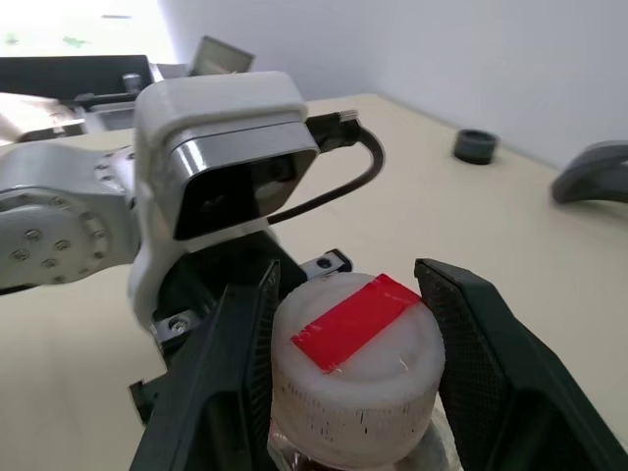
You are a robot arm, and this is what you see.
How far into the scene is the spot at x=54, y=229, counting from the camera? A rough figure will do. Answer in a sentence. The depth is 17 cm.
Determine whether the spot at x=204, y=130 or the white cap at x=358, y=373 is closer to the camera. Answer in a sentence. The white cap at x=358, y=373 is closest.
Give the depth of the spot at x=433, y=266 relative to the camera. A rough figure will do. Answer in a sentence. Its depth is about 9 cm.
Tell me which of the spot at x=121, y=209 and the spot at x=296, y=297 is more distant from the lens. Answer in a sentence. The spot at x=121, y=209 is further.
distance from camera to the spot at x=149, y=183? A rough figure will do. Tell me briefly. Somewhere near 11 cm.
